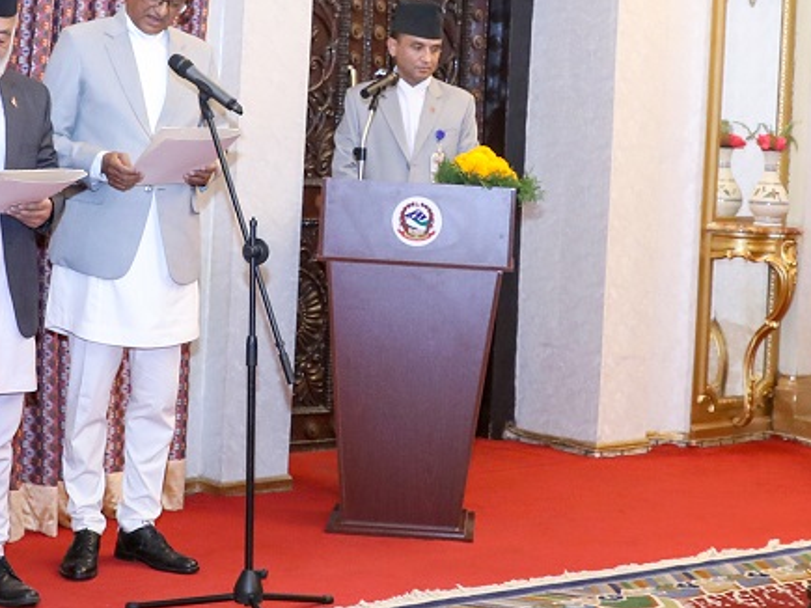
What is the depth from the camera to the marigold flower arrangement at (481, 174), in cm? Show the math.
Edge pixels: (437, 164), (540, 189)
Physical span across the line of sight ≈ 35.0 cm
Span in pixels = √((540 - 437)² + (189 - 164)²) = 106 px
Focal length ≈ 1910 px
Distance = focal length × physical span / span in pixels = 1910 × 35.0 / 106 = 630.7 cm
